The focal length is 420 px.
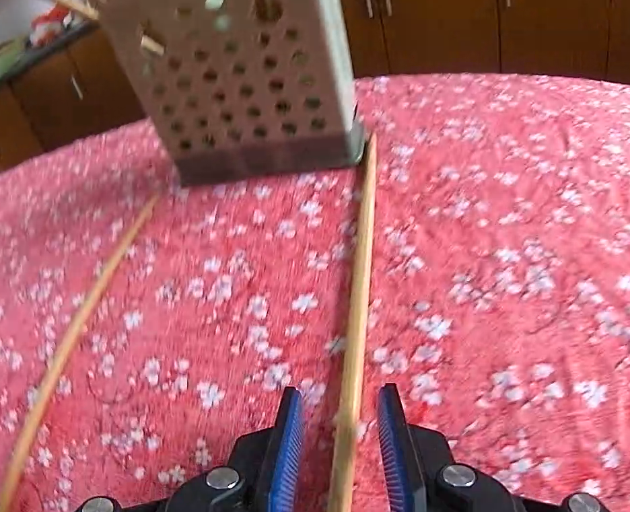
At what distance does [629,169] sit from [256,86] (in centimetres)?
23.1

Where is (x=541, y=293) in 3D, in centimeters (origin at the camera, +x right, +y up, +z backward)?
(9.4, -1.4, -15.5)

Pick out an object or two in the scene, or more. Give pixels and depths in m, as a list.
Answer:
- perforated utensil holder [241,85]: 0.221 m

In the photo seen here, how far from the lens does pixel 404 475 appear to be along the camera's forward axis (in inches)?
2.95

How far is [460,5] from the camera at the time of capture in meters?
1.070

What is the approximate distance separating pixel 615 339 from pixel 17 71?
2.009m

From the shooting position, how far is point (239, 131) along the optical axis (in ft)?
0.805

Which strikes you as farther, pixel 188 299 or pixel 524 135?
pixel 524 135

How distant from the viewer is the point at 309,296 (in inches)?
7.19

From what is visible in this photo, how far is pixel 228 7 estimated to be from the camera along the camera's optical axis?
184 mm

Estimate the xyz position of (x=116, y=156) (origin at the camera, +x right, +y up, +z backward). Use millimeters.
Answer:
(-194, 100, -366)

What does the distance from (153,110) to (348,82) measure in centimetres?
12.3

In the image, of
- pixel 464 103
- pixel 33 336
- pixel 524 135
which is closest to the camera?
pixel 33 336

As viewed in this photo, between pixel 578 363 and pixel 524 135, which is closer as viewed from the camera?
pixel 578 363

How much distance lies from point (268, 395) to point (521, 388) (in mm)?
94

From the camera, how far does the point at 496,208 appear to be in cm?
19.7

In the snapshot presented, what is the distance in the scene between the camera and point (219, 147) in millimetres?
256

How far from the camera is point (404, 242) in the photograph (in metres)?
0.193
